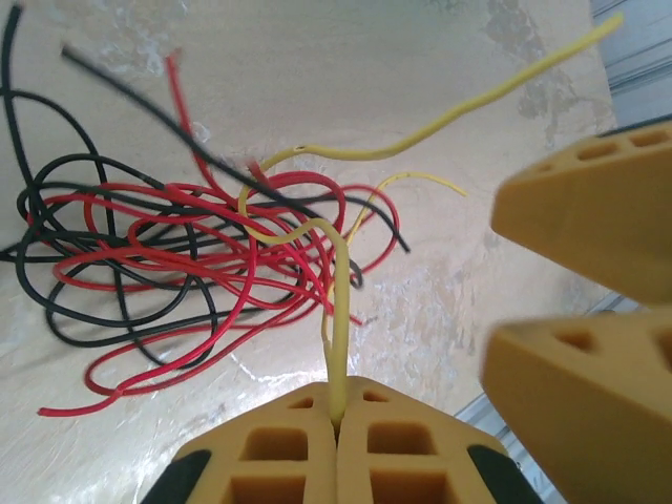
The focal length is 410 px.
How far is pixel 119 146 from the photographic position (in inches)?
8.74

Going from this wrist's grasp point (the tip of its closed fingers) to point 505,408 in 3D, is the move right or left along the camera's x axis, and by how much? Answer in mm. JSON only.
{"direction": "right", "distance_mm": 29}

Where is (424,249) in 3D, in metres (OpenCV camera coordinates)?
(0.076, 0.000, 0.337)

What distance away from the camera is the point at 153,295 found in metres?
0.225

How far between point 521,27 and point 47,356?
514mm

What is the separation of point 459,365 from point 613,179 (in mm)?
272

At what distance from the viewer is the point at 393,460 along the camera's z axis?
2.38 inches

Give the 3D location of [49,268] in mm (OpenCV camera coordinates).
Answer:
(-140, 9, 201)

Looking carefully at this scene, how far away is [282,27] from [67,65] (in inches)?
5.45

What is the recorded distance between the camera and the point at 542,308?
1.372 ft

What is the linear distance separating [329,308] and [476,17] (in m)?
0.330

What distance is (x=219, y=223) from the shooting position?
0.806 ft

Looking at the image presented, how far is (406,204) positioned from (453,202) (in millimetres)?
54

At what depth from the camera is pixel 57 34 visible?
0.210 m

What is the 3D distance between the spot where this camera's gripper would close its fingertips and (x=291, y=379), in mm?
181

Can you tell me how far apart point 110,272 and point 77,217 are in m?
0.032

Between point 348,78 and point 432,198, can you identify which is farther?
point 432,198

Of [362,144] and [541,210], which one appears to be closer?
[541,210]

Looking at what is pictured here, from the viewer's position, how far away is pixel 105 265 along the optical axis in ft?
0.694

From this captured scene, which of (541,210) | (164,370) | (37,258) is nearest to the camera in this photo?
(541,210)

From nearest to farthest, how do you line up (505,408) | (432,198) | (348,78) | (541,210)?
1. (505,408)
2. (541,210)
3. (348,78)
4. (432,198)

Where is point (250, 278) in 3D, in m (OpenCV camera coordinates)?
(-0.043, 0.016, 0.219)

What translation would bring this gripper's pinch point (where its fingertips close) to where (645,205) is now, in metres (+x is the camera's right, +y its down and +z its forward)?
(0.081, -0.046, 0.012)

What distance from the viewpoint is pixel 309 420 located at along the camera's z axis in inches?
2.87

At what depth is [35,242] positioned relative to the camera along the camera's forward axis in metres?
0.195

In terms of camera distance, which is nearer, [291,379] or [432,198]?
[291,379]

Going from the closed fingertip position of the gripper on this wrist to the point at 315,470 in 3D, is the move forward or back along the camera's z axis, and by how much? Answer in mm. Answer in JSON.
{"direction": "back", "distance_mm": 36}
